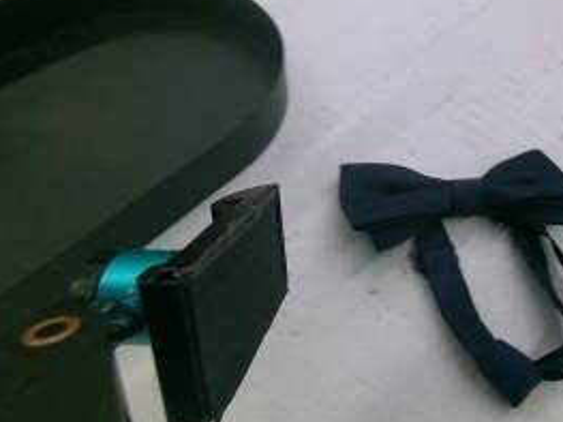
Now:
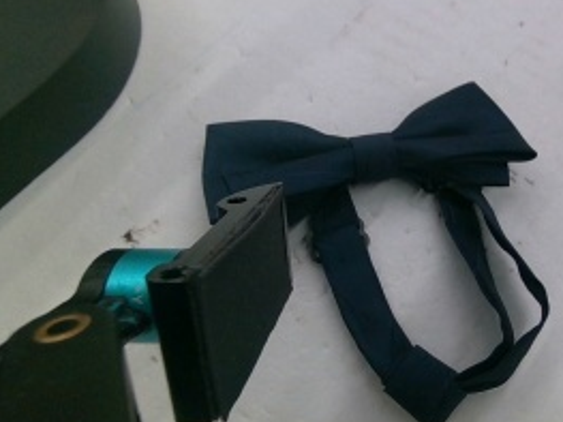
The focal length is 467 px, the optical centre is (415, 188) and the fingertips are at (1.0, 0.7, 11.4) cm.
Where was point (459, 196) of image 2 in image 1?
[530, 229]
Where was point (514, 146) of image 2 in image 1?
out of view
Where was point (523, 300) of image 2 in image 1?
out of view
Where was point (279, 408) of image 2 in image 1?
[390, 380]
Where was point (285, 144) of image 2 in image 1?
[400, 181]
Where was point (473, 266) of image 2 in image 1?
[544, 282]
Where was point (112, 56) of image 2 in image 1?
[273, 114]
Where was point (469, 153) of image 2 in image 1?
[540, 196]
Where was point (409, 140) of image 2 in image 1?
[494, 184]
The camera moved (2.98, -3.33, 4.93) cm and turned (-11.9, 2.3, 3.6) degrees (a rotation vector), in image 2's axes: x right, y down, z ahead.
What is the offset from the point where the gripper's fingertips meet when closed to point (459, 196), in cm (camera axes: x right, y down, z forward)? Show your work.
Same point in image 1: (530, 229)
Lens distortion: small
Corrected for the turn = (530, 229) rotated by (11.9, -2.3, -3.6) degrees = (510, 125)
Disparity in y = 125 − 196 = -71 px
Pixels from centre = 125 − 188 = -63 px
Depth = (focal length × move down − pixels from centre × move ahead) ÷ disparity = (467 × (-3.33) − (-63) × 4.93) ÷ (-71) = (-1555.11 − (-310.59)) ÷ (-71) = -1244.52 ÷ (-71) = 17.5 cm
Right of the camera = (x − centre x) × depth ÷ focal length = (459 − 415) × 17.5 ÷ 467 = 1.6 cm
Down from the camera = (y − centre y) × depth ÷ focal length = (196 − 188) × 17.5 ÷ 467 = 0.3 cm
From the fingertips = (right, down, depth) − fingertips = (1.6, 0.3, 17.5) − (1.0, 0.7, 11.4) = (0.6, -0.4, 6.1) cm
Is that point where the fingertips would close? no
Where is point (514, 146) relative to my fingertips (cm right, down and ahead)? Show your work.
Same point in image 1: out of view, so can't triangulate
Estimated depth ≈ 17.7 cm
Right of the camera = (x − centre x) × depth ÷ focal length = (514 − 415) × 17.7 ÷ 467 = 3.8 cm
Down from the camera = (y − centre y) × depth ÷ focal length = (146 − 188) × 17.7 ÷ 467 = -1.6 cm
From the fingertips = (right, down, depth) − fingertips = (3.8, -1.6, 17.7) − (1.0, 0.7, 11.4) = (2.8, -2.3, 6.3) cm
Is that point where the fingertips would close? no
